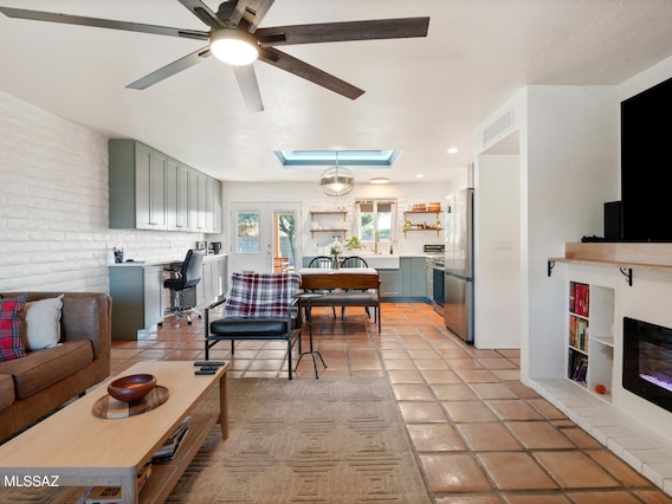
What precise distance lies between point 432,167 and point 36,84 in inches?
205

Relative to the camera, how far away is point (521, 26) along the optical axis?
214 centimetres

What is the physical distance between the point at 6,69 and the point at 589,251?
15.1 ft

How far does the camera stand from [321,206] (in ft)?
25.2

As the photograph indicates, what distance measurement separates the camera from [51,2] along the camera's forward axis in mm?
1985

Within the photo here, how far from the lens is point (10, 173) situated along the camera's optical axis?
10.5 ft

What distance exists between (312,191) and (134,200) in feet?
12.6

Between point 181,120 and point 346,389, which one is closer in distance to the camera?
point 346,389

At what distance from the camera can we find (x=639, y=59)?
2.54 meters

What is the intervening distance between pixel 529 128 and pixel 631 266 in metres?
1.41

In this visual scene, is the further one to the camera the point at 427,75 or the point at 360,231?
the point at 360,231

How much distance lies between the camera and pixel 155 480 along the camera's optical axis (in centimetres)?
149

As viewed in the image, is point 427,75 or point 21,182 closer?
point 427,75

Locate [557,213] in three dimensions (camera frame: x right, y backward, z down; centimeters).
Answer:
(183, -295, -32)

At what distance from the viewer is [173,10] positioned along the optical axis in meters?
2.01

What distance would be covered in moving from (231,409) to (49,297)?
67.2 inches

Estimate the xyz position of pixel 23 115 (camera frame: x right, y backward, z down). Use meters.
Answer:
(-2.91, -3.31, -1.27)

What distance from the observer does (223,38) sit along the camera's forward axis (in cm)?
157

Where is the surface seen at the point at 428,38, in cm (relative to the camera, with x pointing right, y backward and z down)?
(59, -226, -135)

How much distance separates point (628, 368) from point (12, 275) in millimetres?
4907

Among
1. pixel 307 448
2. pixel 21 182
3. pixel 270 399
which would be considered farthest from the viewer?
pixel 21 182

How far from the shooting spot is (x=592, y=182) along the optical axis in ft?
9.68

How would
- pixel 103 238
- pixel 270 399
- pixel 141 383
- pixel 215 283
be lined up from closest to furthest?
pixel 141 383
pixel 270 399
pixel 103 238
pixel 215 283
